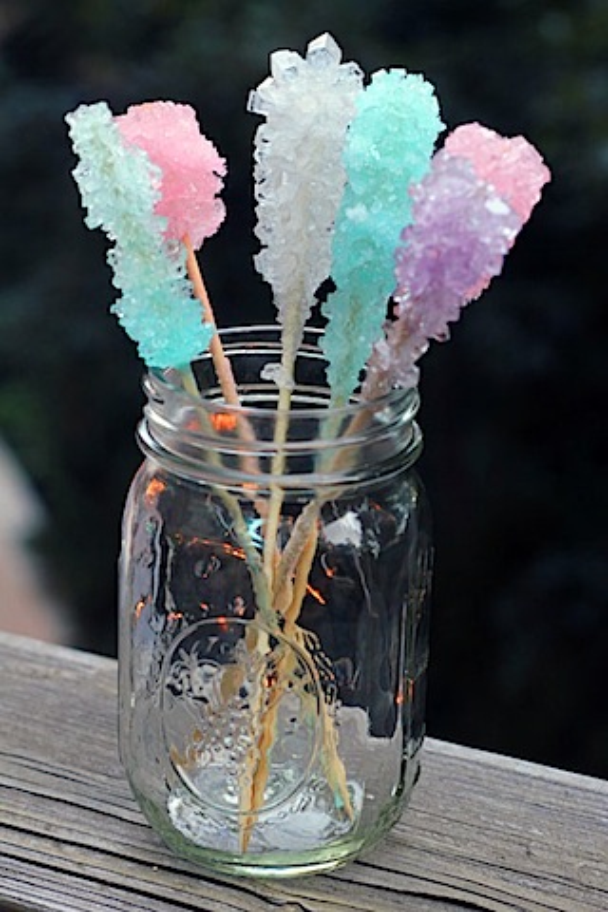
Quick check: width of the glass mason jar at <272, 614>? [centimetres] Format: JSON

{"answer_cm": 8.1}

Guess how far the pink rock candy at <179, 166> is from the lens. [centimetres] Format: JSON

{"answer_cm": 63.8}

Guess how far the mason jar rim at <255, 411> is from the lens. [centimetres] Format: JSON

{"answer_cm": 63.4}

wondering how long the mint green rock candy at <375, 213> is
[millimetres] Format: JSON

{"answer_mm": 80}

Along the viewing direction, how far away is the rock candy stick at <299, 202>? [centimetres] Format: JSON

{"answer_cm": 62.8}

